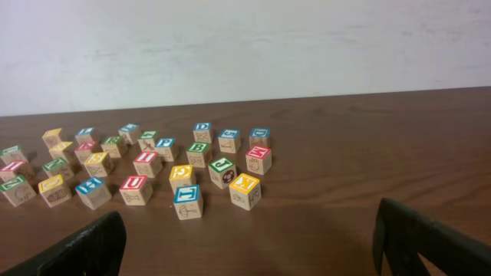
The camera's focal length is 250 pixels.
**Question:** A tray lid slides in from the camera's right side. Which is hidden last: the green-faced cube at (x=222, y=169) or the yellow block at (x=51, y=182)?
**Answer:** the yellow block

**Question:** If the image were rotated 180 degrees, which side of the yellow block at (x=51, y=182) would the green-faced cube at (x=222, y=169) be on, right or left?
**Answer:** left

